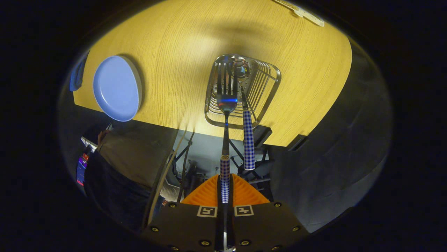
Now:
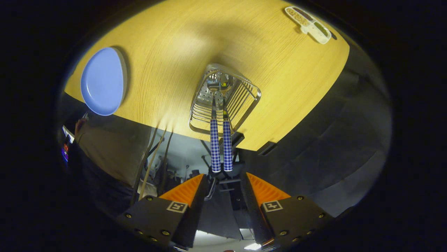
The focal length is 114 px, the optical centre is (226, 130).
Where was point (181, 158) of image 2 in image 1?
[210, 160]
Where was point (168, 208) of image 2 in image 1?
on the gripper
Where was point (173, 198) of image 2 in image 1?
on the gripper
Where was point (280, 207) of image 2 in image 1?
on the gripper
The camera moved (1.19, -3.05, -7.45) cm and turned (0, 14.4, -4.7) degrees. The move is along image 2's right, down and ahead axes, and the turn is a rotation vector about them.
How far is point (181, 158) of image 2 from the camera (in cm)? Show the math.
Match in image 1: (210, 160)
Lens distortion: too large to triangulate
Depth ≈ 165.8 cm
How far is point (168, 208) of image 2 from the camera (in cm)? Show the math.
Match in image 1: it moves with the camera, so can't triangulate
Depth ≈ 5.4 cm
